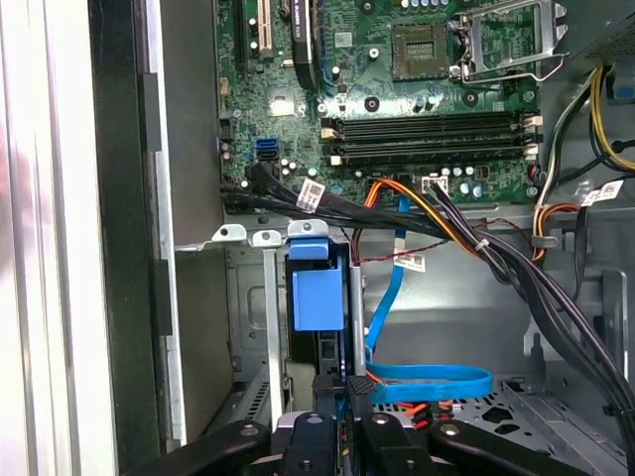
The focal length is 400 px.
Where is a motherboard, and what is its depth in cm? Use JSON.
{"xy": [344, 93], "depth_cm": 30.7}
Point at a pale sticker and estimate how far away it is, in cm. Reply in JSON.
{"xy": [312, 192], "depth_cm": 23.9}
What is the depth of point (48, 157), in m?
0.347
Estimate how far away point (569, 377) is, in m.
0.280
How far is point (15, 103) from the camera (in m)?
0.348
